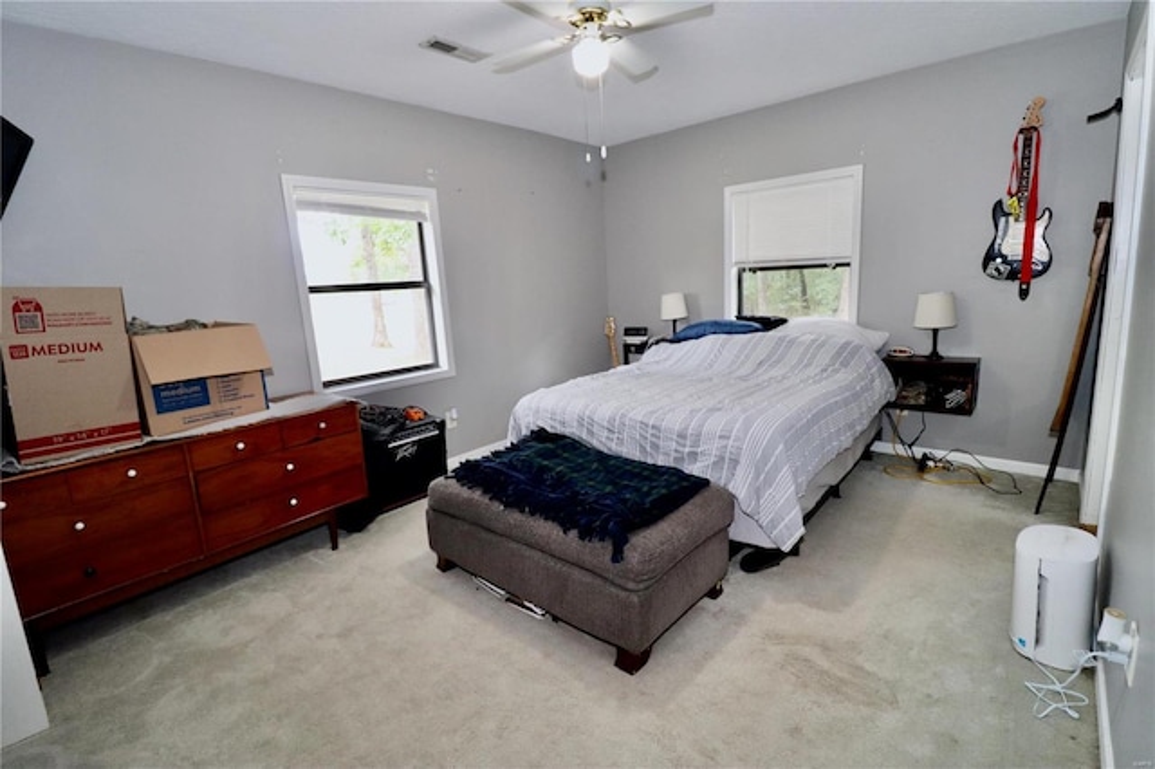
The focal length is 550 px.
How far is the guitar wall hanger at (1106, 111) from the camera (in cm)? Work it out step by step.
Endpoints: (1086, 122), (1123, 100)
Physical size ≈ 22.3 cm
Apparent size = √((1123 - 1086)² + (122 - 100)²) = 43 px
Distance = focal length × physical size / apparent size = 550 × 22.3 / 43 = 285.2 cm
